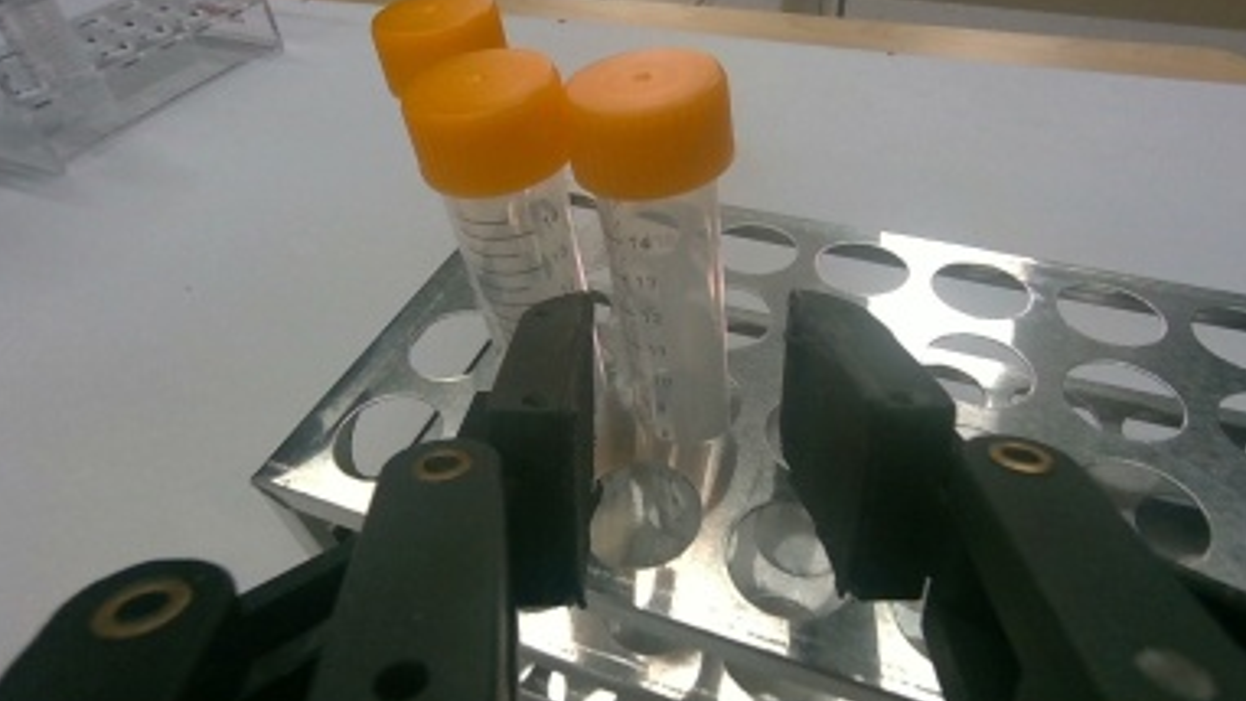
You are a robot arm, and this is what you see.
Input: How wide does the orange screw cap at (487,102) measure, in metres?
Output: 0.020 m
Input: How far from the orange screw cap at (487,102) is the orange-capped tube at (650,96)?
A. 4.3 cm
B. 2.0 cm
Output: B
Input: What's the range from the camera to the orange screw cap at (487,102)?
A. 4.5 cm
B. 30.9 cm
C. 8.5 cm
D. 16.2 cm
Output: C
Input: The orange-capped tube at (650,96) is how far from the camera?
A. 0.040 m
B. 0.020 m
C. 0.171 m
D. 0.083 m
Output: D
